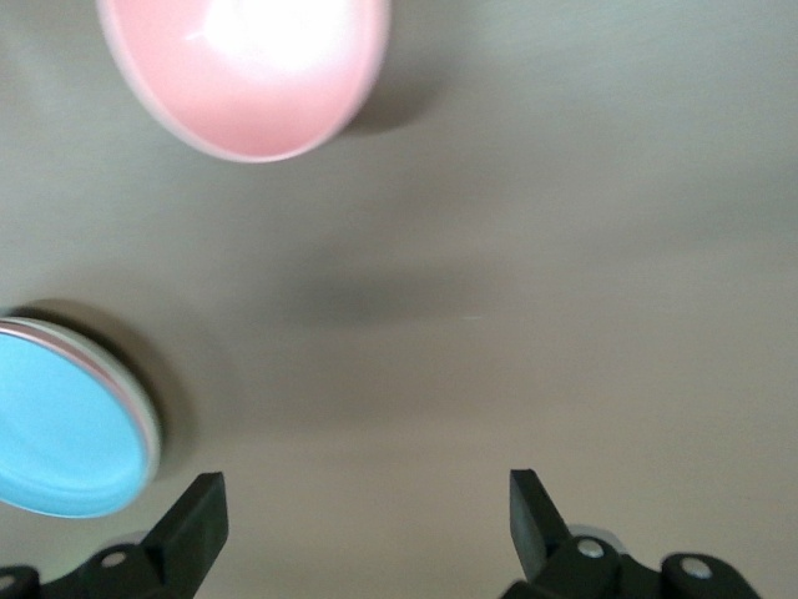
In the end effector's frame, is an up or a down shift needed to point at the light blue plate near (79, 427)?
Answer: down
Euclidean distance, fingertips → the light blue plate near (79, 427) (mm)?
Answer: around 378 mm
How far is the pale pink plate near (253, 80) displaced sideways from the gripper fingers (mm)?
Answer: left by 71 mm
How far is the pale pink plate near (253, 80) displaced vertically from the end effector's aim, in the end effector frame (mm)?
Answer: up by 171 mm
